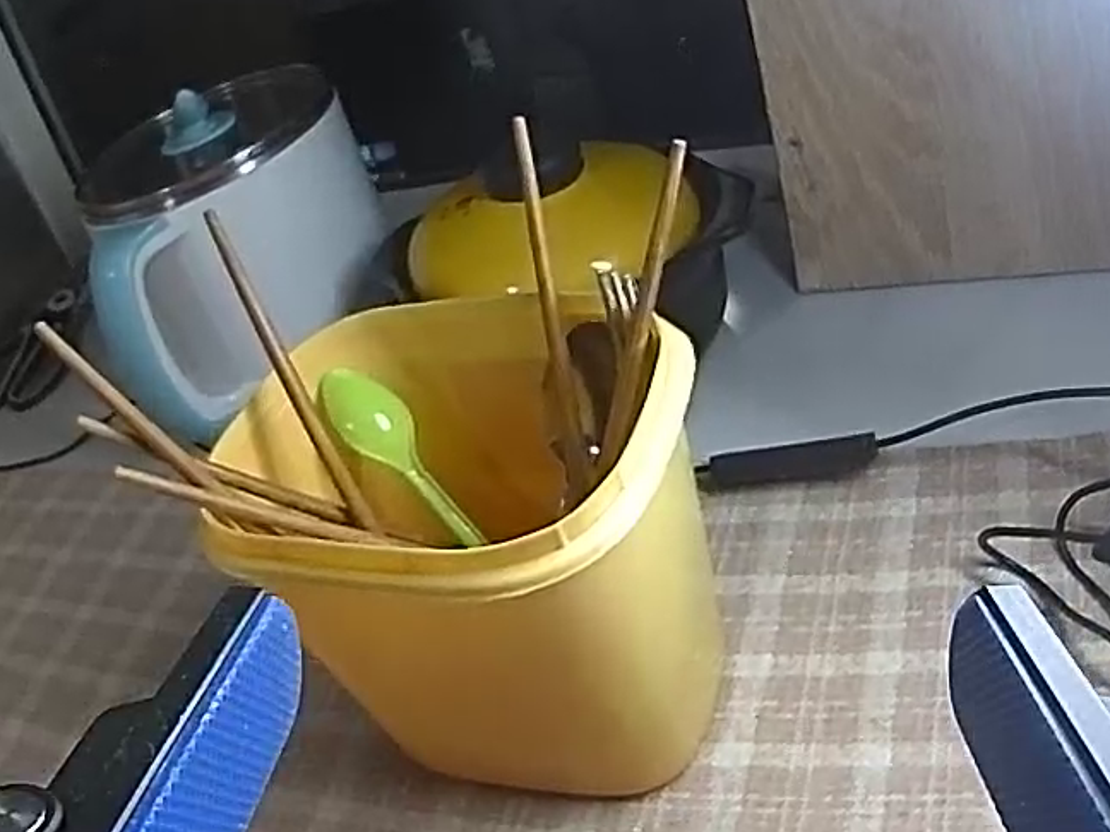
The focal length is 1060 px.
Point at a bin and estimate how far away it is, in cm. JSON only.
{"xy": [555, 653], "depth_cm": 27.5}
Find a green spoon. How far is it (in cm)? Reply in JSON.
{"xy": [365, 406], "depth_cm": 35.4}
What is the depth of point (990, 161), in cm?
49.0
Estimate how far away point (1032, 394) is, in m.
0.451
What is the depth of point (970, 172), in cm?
49.6
